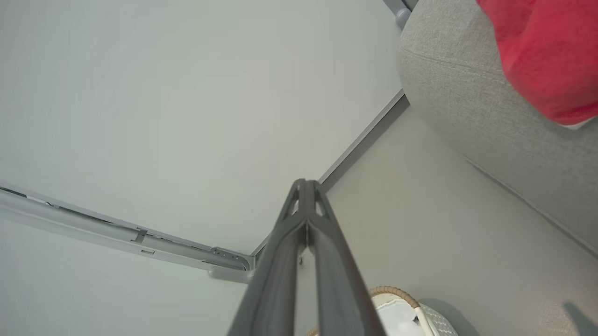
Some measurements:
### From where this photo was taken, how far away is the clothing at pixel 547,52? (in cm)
11.5 cm

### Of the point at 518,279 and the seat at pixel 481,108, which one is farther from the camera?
the point at 518,279

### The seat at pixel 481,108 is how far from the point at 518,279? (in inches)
12.8 in

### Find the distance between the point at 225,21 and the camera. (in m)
0.496 m

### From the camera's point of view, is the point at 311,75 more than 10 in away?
yes

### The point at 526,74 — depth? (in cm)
13.1 cm

